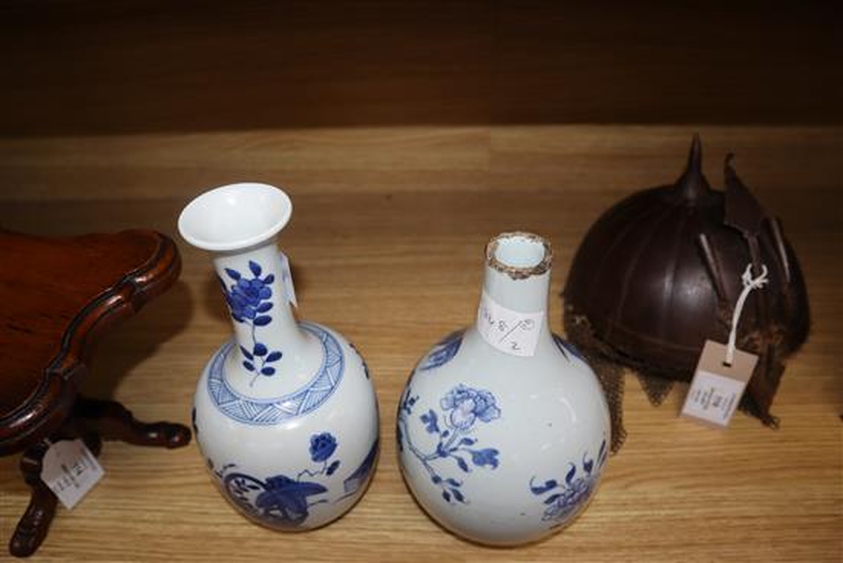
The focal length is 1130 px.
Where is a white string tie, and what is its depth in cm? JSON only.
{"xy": [741, 302], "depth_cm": 82.7}
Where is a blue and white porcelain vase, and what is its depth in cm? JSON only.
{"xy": [275, 378], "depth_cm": 73.8}
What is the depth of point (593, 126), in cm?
113.8
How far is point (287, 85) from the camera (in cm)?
110.9
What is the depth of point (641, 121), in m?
1.132
